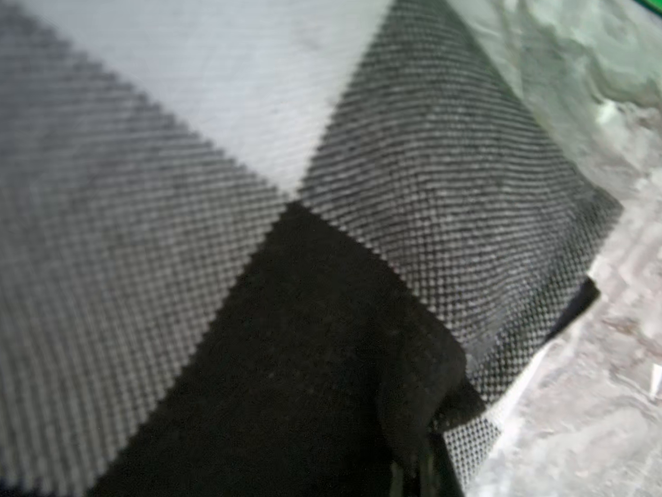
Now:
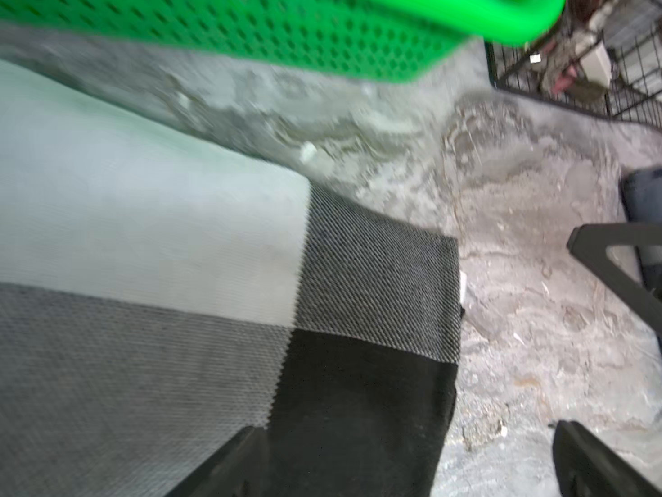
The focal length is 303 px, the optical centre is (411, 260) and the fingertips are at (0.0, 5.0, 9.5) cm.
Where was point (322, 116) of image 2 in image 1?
[632, 69]
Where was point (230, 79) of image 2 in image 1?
out of view
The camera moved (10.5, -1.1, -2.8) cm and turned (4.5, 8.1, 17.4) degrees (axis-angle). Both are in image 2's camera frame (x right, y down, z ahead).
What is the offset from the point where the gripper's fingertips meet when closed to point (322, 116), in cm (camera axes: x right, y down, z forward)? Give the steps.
In image 1: (632, 69)
Lens distortion: small
Corrected for the turn = (632, 69) rotated by (-4.5, -8.1, -17.4) degrees = (510, 69)
Parallax in x = 510 − 322 = 188 px
Pixels from centre = 510 − 411 = 99 px
Depth = (focal length × move right − pixels from centre × move ahead) / parallax = (303 × 10.5 − 99 × (-2.8)) / 188 = (3181.5 − (-277.2)) / 188 = 3458.7 / 188 = 18.4 cm
Right of the camera ≈ -5.4 cm
Down from the camera ≈ -8.2 cm
Offset = (right, down, depth) − fingertips = (-5.4, -8.2, 18.4) − (0.0, 5.0, 9.5) = (-5.4, -13.2, 8.9) cm
Between the fingers? no
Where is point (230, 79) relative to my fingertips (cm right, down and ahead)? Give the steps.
In image 1: out of view, so can't triangulate
Estimated depth ≈ 15.9 cm
Right of the camera ≈ -9.5 cm
Down from the camera ≈ -8.9 cm
Offset = (right, down, depth) − fingertips = (-9.5, -8.9, 15.9) − (0.0, 5.0, 9.5) = (-9.5, -13.9, 6.4) cm
Between the fingers? no
